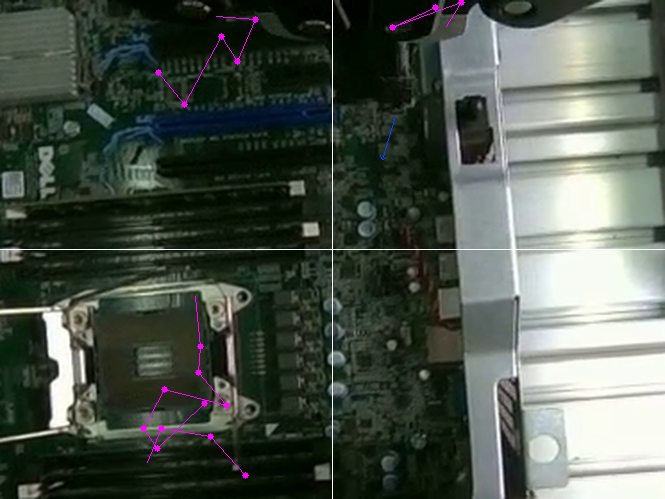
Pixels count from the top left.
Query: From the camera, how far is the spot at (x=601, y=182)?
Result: 36.0 cm
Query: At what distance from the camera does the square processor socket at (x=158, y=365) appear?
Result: 36.2 cm
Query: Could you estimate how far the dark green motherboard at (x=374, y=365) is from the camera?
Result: 34.9 cm
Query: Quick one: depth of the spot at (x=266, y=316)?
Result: 35.8 cm
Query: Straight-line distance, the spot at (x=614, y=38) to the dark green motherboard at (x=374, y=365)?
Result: 21.5 cm
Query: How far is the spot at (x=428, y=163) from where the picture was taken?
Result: 35.2 cm
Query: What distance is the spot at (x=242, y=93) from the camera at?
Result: 37.0 cm
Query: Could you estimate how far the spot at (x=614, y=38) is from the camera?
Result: 36.7 cm
